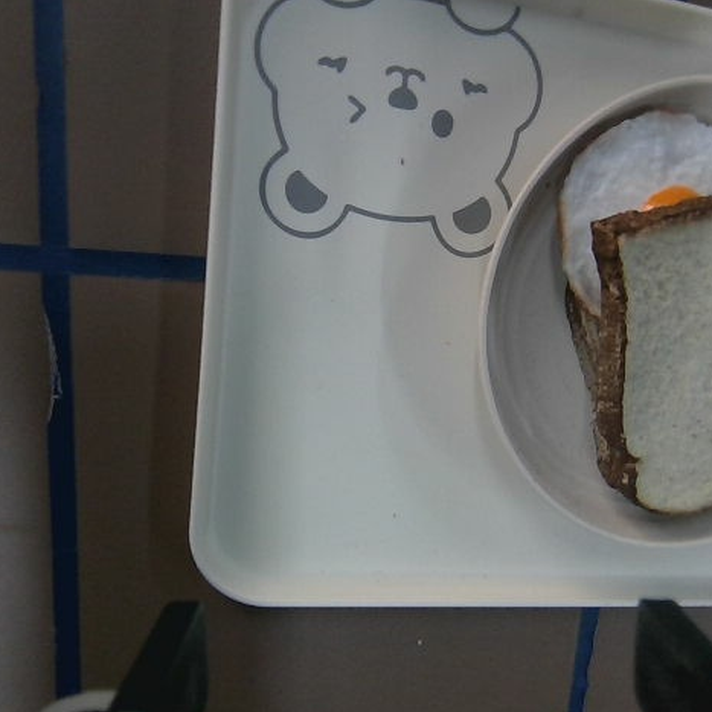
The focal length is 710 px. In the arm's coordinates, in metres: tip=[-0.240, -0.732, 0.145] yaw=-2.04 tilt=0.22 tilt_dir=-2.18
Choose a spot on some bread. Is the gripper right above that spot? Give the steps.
Bread: at (706, 346)
Going straight down, the gripper lands at: (317, 457)
Offset right in the picture ≈ 0.147 m
Offset up in the picture ≈ 0.046 m
Picture right, in the arm's axes = (cos(yaw), sin(yaw)) = (cos(-2.04), sin(-2.04)) = (-0.452, -0.892)
Picture up, in the arm's axes = (-sin(yaw), cos(yaw)) = (0.892, -0.452)
Move = offset right * picture right + offset up * picture up = 0.147 * (-0.452, -0.892) + 0.046 * (0.892, -0.452) = (-0.025, -0.152) m
New position = tip + move = (-0.240, -0.732) + (-0.025, -0.152) = (-0.265, -0.884) m
Distance to move = sqrt((-0.025)^2 + (-0.152)^2) = 0.154 m
Lined up (within 0.02 m)? 0.154 >= 0.02, so no
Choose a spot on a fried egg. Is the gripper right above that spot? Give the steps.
Fried egg: at (662, 157)
Going straight down, the gripper lands at: (317, 457)
Offset right in the picture ≈ 0.138 m
Offset up in the picture ≈ 0.120 m
Picture right, in the arm's axes = (cos(yaw), sin(yaw)) = (cos(-2.04), sin(-2.04)) = (-0.452, -0.892)
Picture up, in the arm's axes = (-sin(yaw), cos(yaw)) = (0.892, -0.452)
Move = offset right * picture right + offset up * picture up = 0.138 * (-0.452, -0.892) + 0.120 * (0.892, -0.452) = (0.045, -0.177) m
New position = tip + move = (-0.240, -0.732) + (0.045, -0.177) = (-0.195, -0.909) m
Distance to move = sqrt(0.045^2 + (-0.177)^2) = 0.183 m
Lined up (within 0.02 m)? 0.183 >= 0.02, so no
